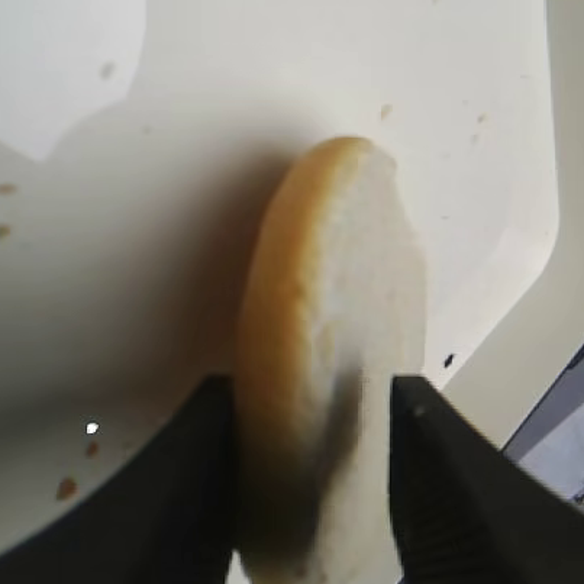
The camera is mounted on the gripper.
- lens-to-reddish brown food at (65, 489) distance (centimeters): 13.6
